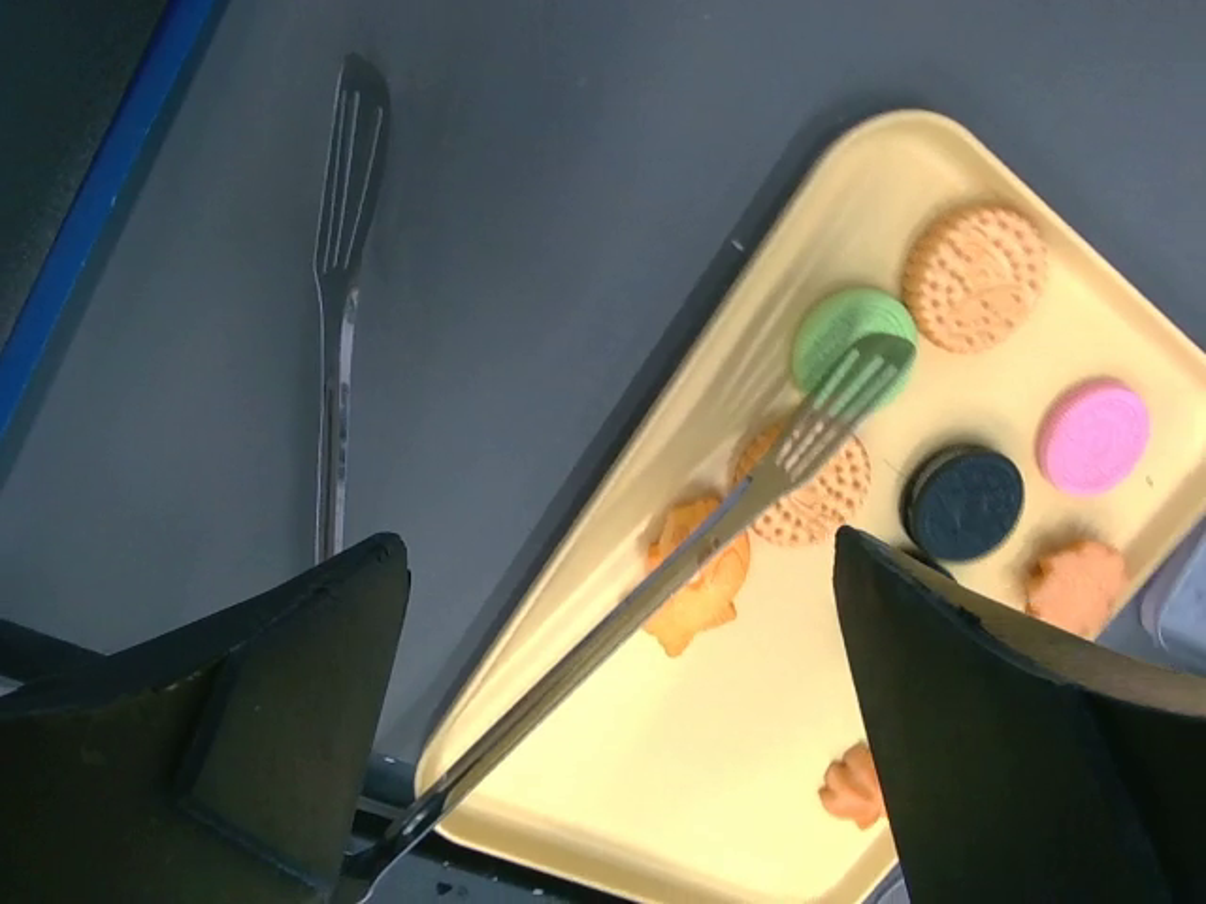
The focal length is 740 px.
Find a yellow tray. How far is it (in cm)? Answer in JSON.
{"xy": [668, 786], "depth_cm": 30.7}
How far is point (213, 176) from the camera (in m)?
0.202
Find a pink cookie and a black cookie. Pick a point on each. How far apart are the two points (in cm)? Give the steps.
Pink cookie: at (1095, 432), depth ≈ 27.8 cm
Black cookie: at (961, 503), depth ≈ 27.0 cm
Difference in the image plane ≈ 6.1 cm
Depth difference = 27.8 - 27.0 = 0.8 cm
Distance = √(difference in the image plane² + depth difference²) = √(6.1² + 0.8²) = 6.2 cm
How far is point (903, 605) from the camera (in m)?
0.111
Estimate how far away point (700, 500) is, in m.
0.258
